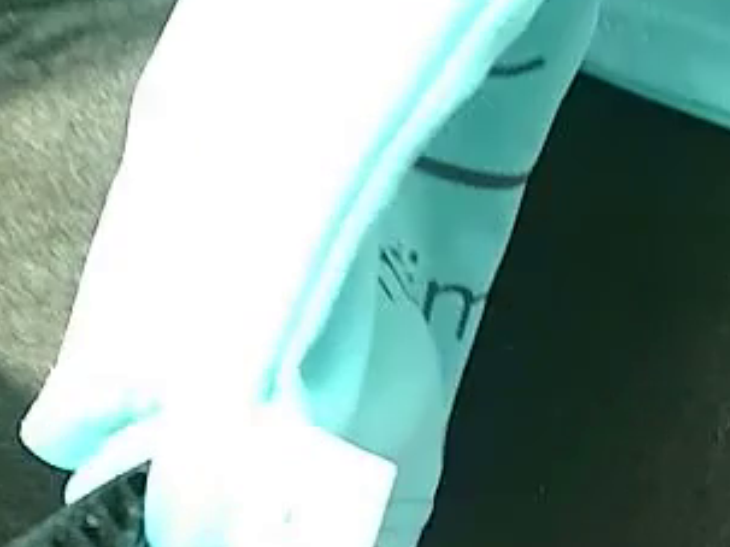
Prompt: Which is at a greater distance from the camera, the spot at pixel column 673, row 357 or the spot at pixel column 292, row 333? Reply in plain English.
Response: The spot at pixel column 673, row 357 is the more distant one.

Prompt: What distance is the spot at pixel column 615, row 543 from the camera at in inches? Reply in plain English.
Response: It's roughly 10.5in from the lens.

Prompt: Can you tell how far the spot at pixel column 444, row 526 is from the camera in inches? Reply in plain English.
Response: It's 10.5in away.

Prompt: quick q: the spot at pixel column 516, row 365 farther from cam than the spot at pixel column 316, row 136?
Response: yes

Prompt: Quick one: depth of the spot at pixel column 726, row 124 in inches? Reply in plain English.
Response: Its depth is about 10.0in.

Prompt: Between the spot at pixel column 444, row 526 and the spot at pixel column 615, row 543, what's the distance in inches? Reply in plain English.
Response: 1.6in

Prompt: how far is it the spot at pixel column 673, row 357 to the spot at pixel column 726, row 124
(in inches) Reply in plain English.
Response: They're about 2.1in apart.

